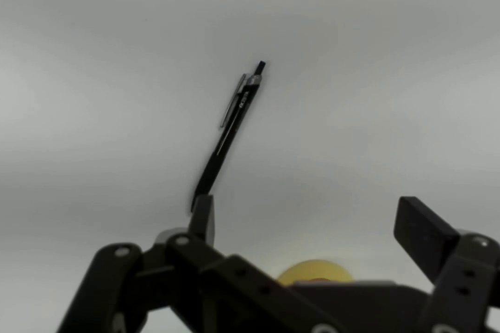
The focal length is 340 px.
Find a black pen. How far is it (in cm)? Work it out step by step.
Pixel: (248, 84)
Edge pixels: (190, 209), (258, 63)
Span in pixels = sqrt((258 - 190)^2 + (209 - 63)^2) = 161 px
Physical span ≈ 13.6 cm
Distance from the camera = focal length * physical span / span in pixels = 340 * 13.6 / 161 = 28.7 cm
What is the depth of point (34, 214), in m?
0.30
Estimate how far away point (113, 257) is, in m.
0.10
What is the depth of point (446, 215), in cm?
31.4
